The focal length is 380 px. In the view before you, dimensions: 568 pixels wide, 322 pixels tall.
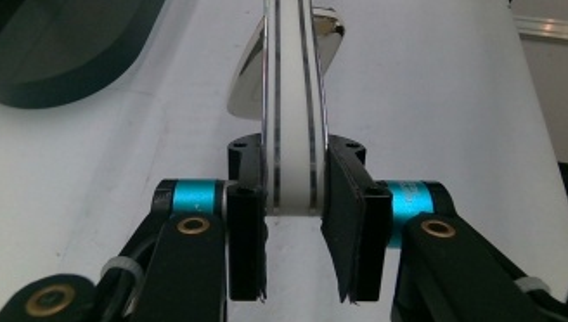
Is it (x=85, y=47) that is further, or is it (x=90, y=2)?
(x=90, y=2)

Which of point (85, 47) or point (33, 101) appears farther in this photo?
point (85, 47)

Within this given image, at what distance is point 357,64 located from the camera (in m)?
0.296

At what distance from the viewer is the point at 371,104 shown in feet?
0.909

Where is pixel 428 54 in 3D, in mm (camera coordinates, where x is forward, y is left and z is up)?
(303, -114, 84)

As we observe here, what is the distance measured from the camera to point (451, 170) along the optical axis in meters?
0.252

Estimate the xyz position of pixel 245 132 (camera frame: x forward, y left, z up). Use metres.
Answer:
(0.263, 0.028, 0.020)

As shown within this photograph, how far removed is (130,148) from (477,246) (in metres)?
0.237

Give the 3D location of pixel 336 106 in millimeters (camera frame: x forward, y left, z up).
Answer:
(276, -38, 40)

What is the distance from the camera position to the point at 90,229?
0.743 feet

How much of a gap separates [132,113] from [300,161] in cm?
21.4

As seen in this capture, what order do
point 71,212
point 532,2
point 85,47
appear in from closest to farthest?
point 71,212 < point 85,47 < point 532,2

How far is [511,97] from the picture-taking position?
28.3 cm

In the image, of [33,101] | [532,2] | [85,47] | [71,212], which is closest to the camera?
[71,212]

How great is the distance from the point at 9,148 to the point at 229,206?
25.9 cm

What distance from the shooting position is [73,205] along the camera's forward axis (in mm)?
234

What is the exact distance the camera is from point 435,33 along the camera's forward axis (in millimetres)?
314

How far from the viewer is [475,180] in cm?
24.9

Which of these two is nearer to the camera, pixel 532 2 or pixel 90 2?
pixel 90 2

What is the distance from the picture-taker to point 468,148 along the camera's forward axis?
26.1 cm

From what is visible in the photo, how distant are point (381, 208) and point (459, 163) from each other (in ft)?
0.674

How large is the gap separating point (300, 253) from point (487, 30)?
24.4 centimetres

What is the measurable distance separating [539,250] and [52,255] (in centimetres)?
28.6
